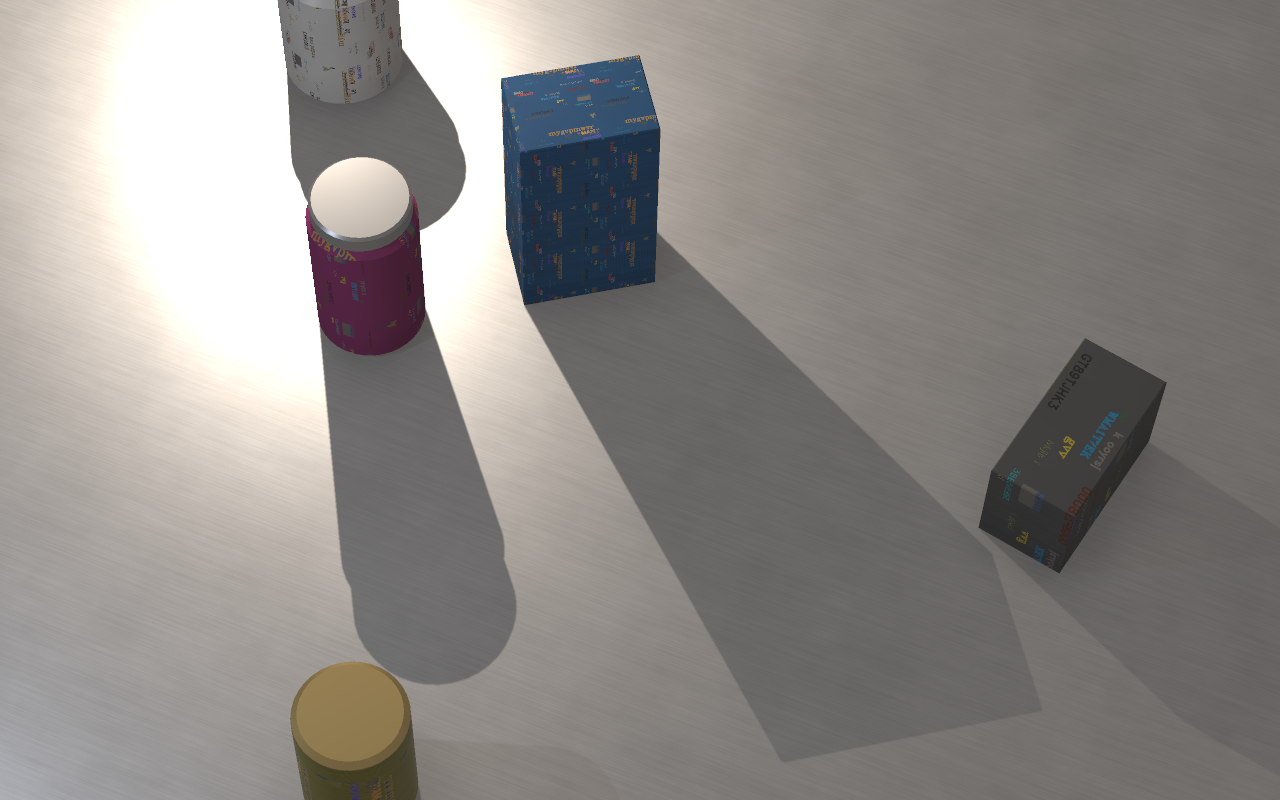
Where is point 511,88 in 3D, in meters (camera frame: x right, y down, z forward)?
(-0.086, -0.208, 2.064)

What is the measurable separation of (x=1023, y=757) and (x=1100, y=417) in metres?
0.232

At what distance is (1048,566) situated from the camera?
2.086m

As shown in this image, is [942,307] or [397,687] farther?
[942,307]

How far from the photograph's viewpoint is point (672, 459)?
212.7 centimetres

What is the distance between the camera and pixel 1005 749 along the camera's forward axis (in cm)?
201.6

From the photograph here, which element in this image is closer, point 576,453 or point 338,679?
point 338,679

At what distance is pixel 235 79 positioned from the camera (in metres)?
2.293

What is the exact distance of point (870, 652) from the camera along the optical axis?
2.052 m

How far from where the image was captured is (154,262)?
220.6cm

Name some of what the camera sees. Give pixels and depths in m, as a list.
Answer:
- box (581,178): 2.076 m

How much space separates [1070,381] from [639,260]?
12.51 inches

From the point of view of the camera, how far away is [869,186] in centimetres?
225.1

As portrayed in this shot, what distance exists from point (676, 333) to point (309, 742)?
450 mm

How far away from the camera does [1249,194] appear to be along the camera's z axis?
88.69 inches

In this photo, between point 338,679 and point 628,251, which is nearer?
point 338,679

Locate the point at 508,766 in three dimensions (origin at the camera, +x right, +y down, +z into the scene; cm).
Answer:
(-8.5, 23.7, 200.4)

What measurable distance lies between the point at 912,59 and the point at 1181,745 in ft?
1.908
